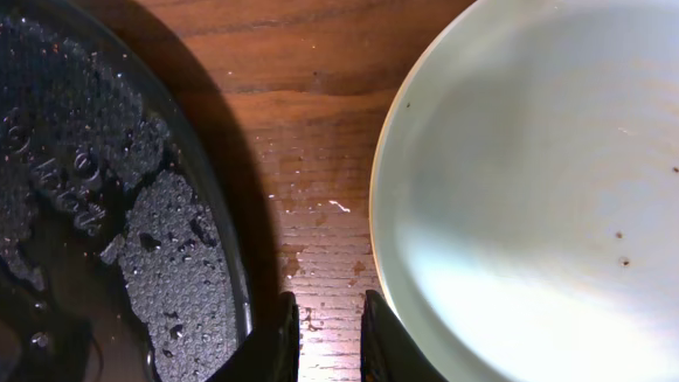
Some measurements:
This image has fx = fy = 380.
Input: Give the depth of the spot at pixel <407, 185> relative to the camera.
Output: ~15.4cm.
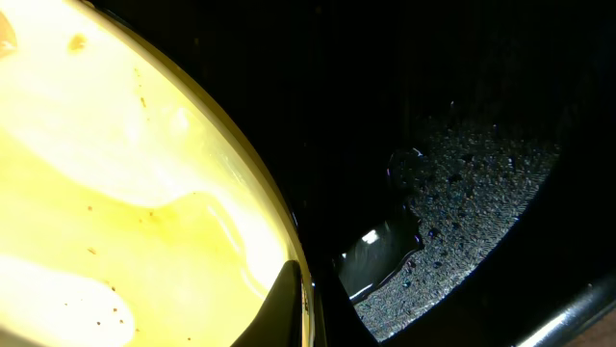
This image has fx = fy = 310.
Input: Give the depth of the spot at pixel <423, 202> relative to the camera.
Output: ~8.5cm.
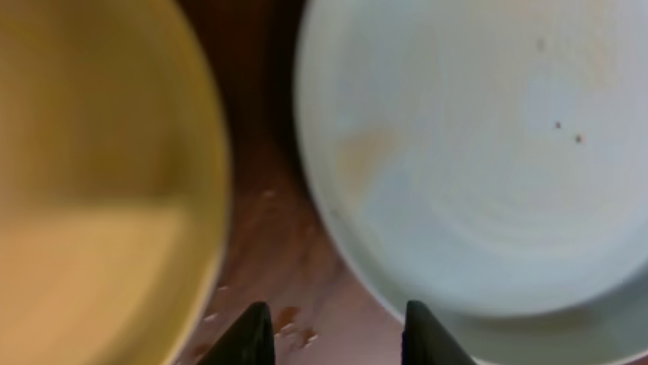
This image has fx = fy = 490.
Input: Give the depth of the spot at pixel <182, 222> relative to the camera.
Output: ~14.8cm.
